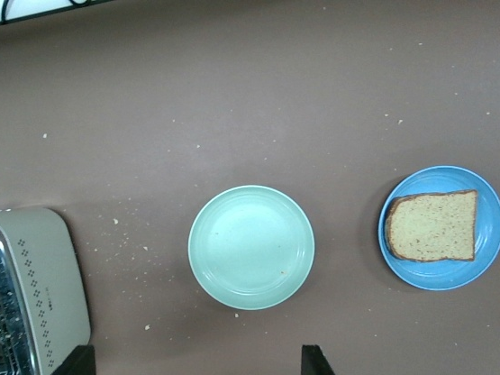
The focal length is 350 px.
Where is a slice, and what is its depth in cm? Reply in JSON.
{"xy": [430, 227], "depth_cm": 54.5}
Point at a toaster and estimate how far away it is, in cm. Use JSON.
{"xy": [5, 269], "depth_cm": 39.7}
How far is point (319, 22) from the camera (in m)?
0.545
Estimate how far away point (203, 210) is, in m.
0.553
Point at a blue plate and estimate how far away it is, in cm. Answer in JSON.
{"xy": [446, 274], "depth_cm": 56.6}
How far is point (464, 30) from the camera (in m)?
0.544
